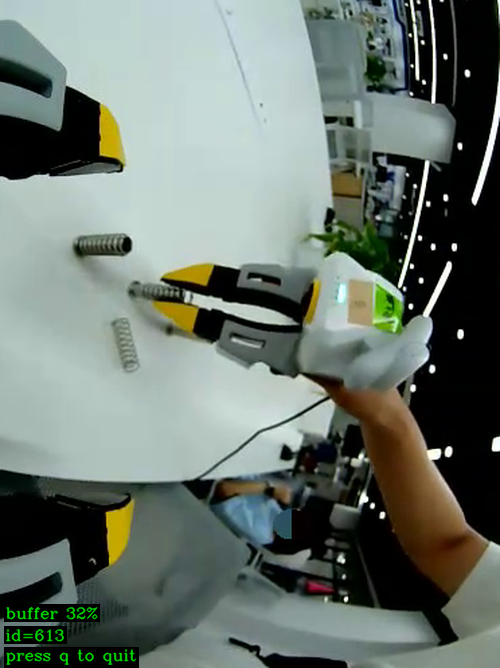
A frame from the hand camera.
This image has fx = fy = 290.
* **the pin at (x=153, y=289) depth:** 24.5 cm
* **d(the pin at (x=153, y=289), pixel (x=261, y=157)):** 36.7 cm
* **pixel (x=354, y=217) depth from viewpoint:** 428.7 cm
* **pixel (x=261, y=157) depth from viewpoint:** 45.2 cm
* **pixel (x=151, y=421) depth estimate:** 32.2 cm
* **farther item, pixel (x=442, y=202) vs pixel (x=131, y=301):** Pixel (x=442, y=202)
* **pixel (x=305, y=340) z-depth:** 17.7 cm
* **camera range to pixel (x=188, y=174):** 29.1 cm
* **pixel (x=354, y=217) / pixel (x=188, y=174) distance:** 474.0 cm
